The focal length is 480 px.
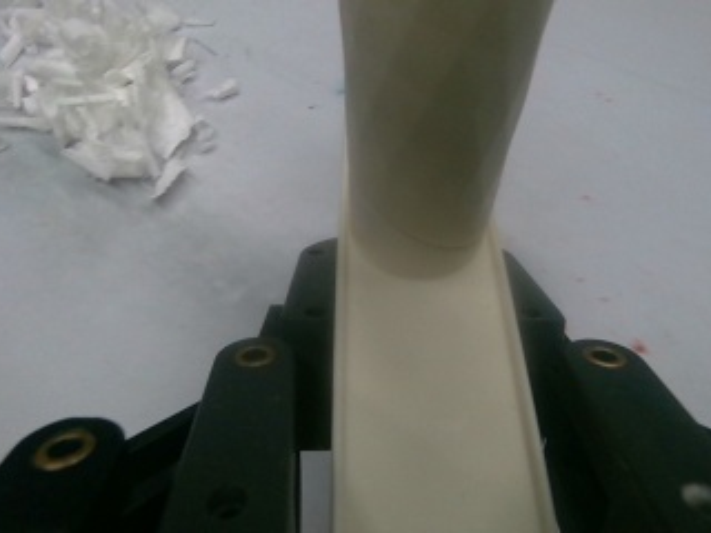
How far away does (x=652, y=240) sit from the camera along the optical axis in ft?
0.646

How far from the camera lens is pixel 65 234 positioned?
19.1 centimetres

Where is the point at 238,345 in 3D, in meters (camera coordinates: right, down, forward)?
(-0.018, 0.012, 0.076)

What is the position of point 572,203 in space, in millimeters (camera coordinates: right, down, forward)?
(95, -28, 208)

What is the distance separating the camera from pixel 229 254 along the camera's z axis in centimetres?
18.7

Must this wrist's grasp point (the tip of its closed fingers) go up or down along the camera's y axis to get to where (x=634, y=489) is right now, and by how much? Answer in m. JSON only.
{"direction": "down", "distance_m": 0.017}

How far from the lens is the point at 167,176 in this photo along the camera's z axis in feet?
0.688

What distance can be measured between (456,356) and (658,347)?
0.429 ft

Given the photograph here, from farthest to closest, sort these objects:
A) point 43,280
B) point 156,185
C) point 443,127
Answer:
1. point 156,185
2. point 43,280
3. point 443,127

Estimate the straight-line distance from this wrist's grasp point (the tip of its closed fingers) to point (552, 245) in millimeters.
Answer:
108

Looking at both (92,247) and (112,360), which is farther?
(92,247)

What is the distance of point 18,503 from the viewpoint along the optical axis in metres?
0.052

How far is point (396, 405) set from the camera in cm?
7.1

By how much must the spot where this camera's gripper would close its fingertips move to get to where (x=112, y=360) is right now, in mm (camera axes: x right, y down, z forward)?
(-91, 25, 49)

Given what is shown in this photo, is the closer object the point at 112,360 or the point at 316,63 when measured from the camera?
the point at 112,360

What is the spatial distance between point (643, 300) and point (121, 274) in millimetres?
196

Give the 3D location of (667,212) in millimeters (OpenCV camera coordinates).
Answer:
(136, -24, 207)

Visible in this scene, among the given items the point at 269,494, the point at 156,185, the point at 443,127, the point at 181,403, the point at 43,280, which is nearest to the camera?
the point at 269,494

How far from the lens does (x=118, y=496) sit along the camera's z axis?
5.9 cm

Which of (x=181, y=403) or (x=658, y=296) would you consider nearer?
(x=181, y=403)

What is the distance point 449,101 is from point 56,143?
21.6cm

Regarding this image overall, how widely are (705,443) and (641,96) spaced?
0.257 meters

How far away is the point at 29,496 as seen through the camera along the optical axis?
2.06 inches

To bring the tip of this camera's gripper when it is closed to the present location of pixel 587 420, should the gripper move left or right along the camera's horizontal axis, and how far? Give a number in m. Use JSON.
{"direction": "right", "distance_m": 0.019}

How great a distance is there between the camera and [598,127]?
239 millimetres

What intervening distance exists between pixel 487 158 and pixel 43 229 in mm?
184

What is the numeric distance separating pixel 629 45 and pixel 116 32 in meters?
0.299
